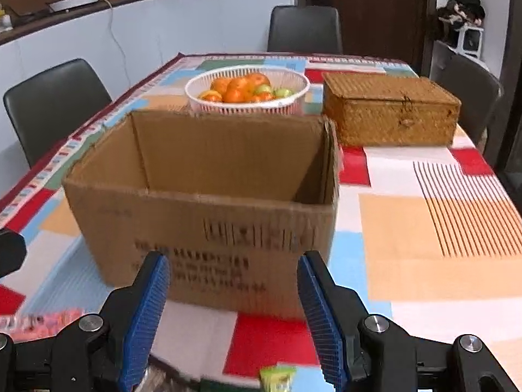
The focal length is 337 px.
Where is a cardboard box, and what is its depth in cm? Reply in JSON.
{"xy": [206, 207], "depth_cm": 23.5}
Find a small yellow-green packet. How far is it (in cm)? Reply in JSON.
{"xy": [277, 388], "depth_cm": 23.1}
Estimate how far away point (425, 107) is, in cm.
52.5
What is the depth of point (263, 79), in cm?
75.2
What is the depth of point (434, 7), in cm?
179.8
